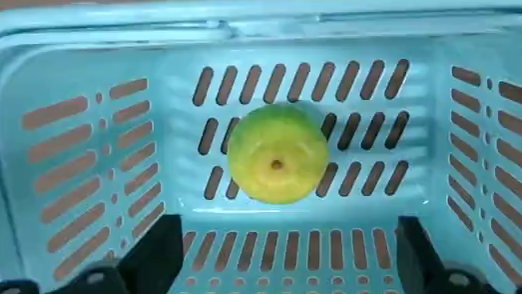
Question: How far do the fingertips need to slide left or right to match up with the basket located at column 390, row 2? A rough figure will do.
Answer: Right 4 cm

Question: How far must I translate sideways so my jaws align with the green apple? A rough figure will do.
Answer: Left 2 cm

Question: would 18 cm of forward travel leave the gripper short of the green apple
Answer: No

